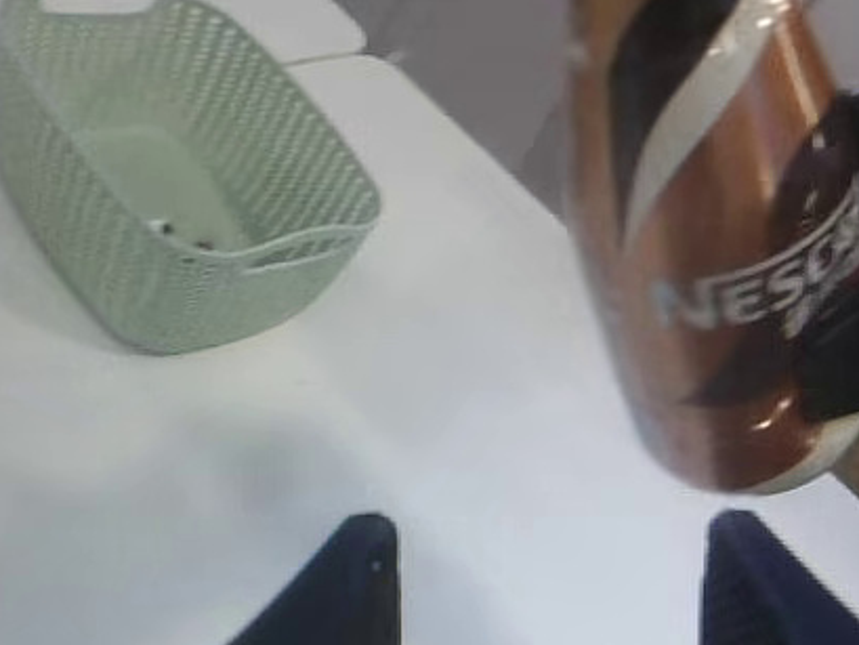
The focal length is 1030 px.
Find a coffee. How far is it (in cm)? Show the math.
Position in the image: (702, 223)
Endpoints: (569, 175), (858, 155)
Size in the image = sqrt((858 - 569)^2 + (175 - 155)^2) = 290 px
True size: about 5.0 cm
Distance = focal length * true size / size in the image = 1030 * 5.0 / 290 = 17.8 cm
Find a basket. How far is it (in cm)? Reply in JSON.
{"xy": [179, 162], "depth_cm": 67.2}
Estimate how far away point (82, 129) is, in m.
0.641
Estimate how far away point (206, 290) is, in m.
0.517
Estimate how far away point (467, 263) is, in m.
0.776
